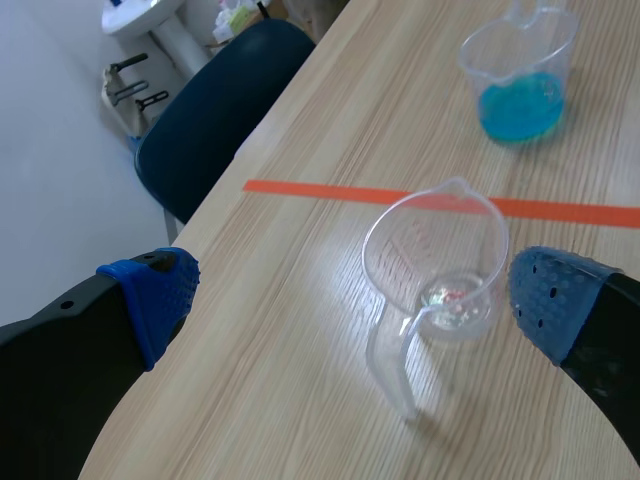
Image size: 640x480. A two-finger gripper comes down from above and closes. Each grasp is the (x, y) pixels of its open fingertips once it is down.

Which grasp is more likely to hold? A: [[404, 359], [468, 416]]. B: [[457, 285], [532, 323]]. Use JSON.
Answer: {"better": "B", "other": "off_balance"}

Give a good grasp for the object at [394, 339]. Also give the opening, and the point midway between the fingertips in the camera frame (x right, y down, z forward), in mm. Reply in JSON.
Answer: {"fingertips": [[462, 294], [498, 331]], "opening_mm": 33, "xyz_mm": [98, 40, 245]}

